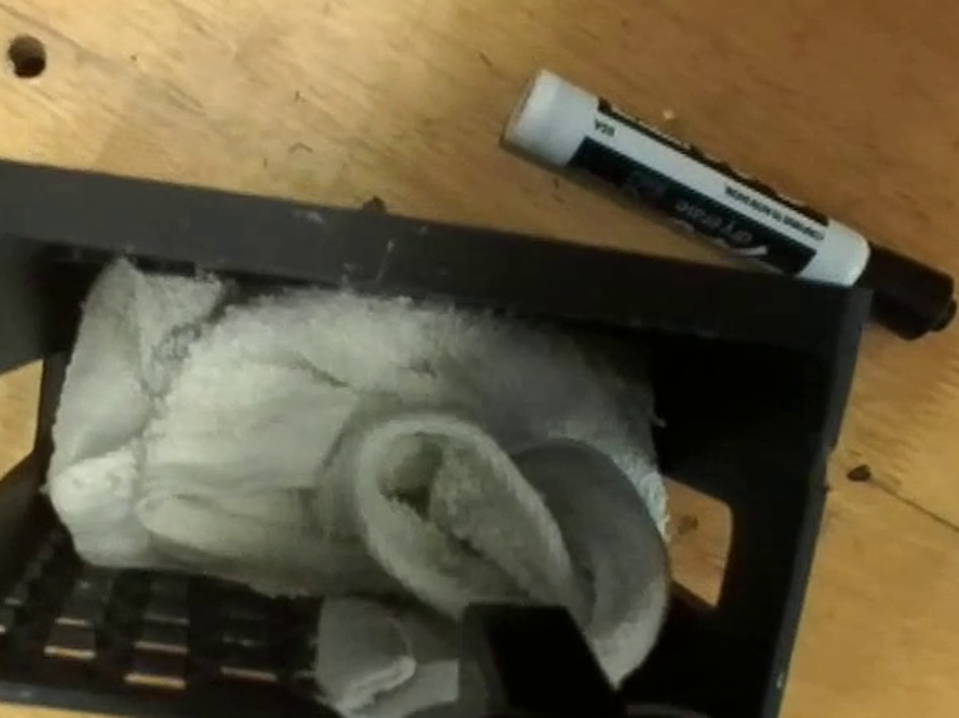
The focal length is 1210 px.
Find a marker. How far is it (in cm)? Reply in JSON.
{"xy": [572, 129], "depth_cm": 28.3}
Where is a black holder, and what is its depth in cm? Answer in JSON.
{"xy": [50, 631], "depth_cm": 20.9}
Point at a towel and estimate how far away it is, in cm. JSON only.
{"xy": [373, 452], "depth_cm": 19.4}
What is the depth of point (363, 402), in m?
0.210
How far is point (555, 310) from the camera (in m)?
0.174
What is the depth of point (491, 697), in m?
0.145
